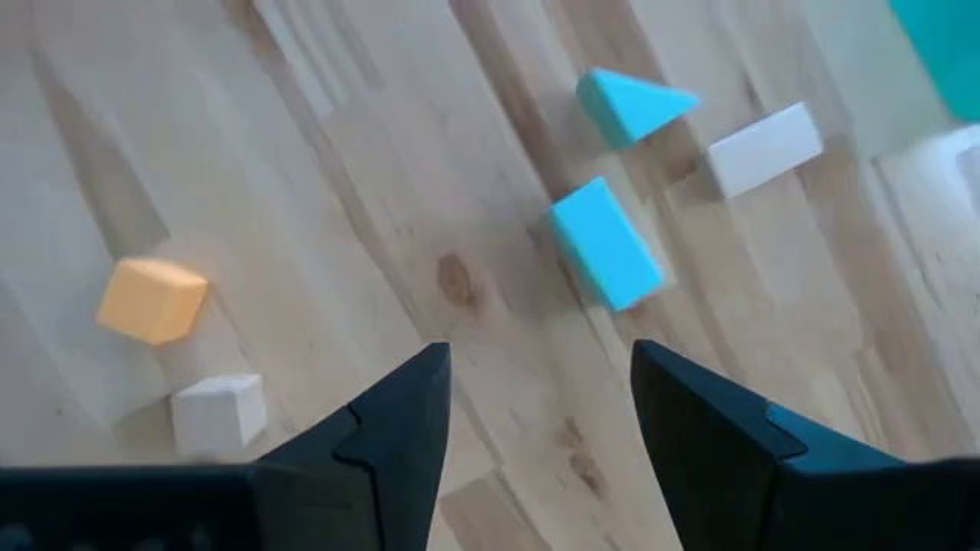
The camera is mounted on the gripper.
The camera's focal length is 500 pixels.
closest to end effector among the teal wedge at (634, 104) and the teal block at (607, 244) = the teal block
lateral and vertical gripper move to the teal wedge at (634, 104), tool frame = 5 centimeters to the right; 5 centimeters up
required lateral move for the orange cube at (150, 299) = left
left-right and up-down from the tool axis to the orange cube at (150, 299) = 17 centimeters to the left; 3 centimeters down
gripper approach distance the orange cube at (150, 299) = 11 centimeters
